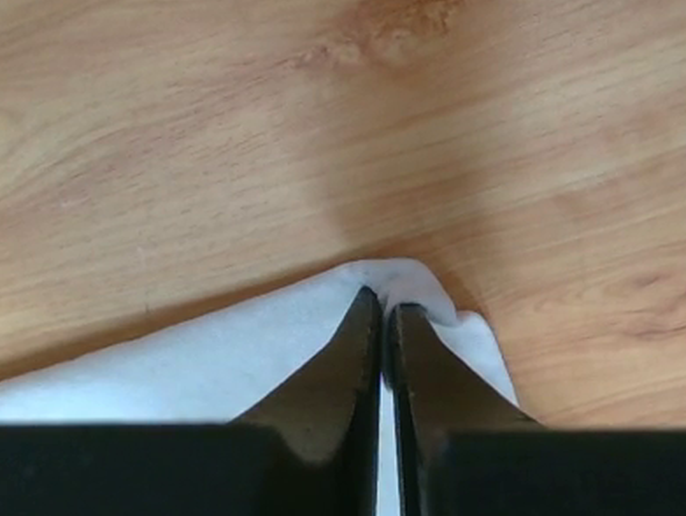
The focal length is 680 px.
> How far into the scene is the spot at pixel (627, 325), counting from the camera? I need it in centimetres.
The depth is 15.0 cm.
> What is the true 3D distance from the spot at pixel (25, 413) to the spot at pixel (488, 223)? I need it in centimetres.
I get 12.4 cm.
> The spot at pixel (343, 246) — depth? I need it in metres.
Somewhere near 0.145 m.
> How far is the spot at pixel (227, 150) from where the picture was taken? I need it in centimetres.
13.5 cm from the camera.
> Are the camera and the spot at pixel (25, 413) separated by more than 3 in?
yes
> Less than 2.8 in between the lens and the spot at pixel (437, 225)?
no
